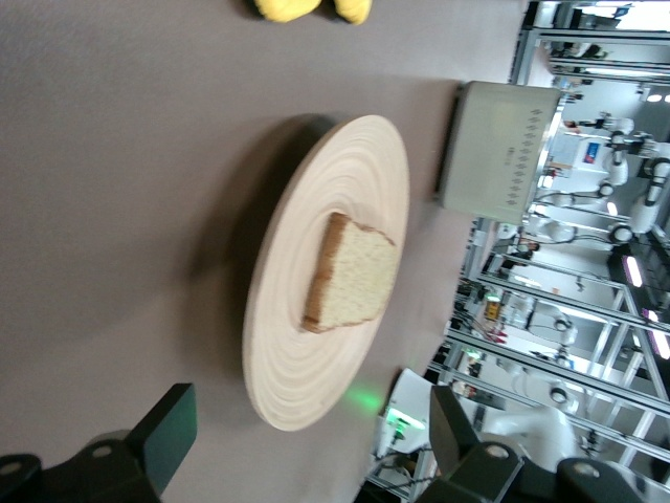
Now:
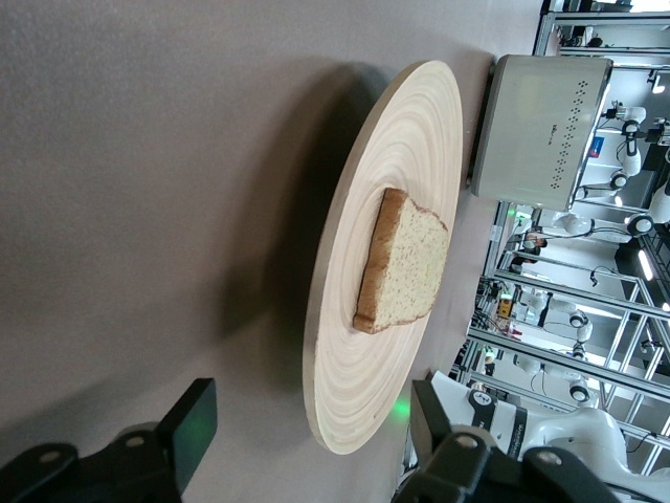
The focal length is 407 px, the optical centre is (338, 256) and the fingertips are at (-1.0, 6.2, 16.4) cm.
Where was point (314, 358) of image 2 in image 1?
[252, 351]
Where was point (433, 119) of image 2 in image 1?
[376, 156]
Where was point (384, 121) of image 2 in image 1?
[321, 164]
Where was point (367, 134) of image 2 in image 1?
[299, 179]
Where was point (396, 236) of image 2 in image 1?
[339, 252]
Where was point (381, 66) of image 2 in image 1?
[329, 112]
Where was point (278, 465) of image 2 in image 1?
[236, 440]
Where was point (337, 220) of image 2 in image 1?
[270, 247]
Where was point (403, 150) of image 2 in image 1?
[348, 181]
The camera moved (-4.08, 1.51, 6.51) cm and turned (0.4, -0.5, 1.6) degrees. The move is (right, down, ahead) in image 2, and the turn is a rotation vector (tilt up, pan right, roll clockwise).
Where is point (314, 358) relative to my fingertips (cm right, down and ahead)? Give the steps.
Same point in image 1: (252, 351)
Lens distortion: small
Corrected for the turn = (252, 351) rotated by (-0.4, 0.5, -1.6) degrees = (258, 356)
Disparity in x = 258 - 314 = -56 px
Pixels from centre = 258 - 338 = -80 px
Depth = (focal length * move right - pixels from centre * move ahead) / disparity = (407 * (-4.08) - (-80) * 6.51) / (-56) = (-1660.56 - (-520.8)) / (-56) = -1139.76 / (-56) = 20.4 cm
Right of the camera = (x - centre x) * depth / focal length = (314 - 338) * 20.4 / 407 = -1.2 cm
Down from the camera = (y - centre y) * depth / focal length = (358 - 256) * 20.4 / 407 = 5.1 cm
Offset = (right, down, depth) - fingertips = (-1.2, 5.1, 20.4) - (-1.0, 6.2, 16.4) = (-0.2, -1.1, 4.0) cm
Between the fingers? no
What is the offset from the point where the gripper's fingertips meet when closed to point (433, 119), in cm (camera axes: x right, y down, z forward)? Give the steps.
Same point in image 1: (376, 156)
Lens distortion: small
Corrected for the turn = (376, 156) rotated by (-0.4, 0.5, -1.6) degrees = (377, 158)
Disparity in x = 377 - 433 = -56 px
Pixels from centre = 377 - 338 = 39 px
Depth = (focal length * move right - pixels from centre * move ahead) / disparity = (407 * (-4.08) - 39 * 6.51) / (-56) = (-1660.56 - 253.89) / (-56) = -1914.45 / (-56) = 34.2 cm
Right of the camera = (x - centre x) * depth / focal length = (433 - 338) * 34.2 / 407 = 8.0 cm
Down from the camera = (y - centre y) * depth / focal length = (119 - 256) * 34.2 / 407 = -11.5 cm
Offset = (right, down, depth) - fingertips = (8.0, -11.5, 34.2) - (-1.0, 6.2, 16.4) = (9.0, -17.7, 17.8) cm
Between the fingers? no
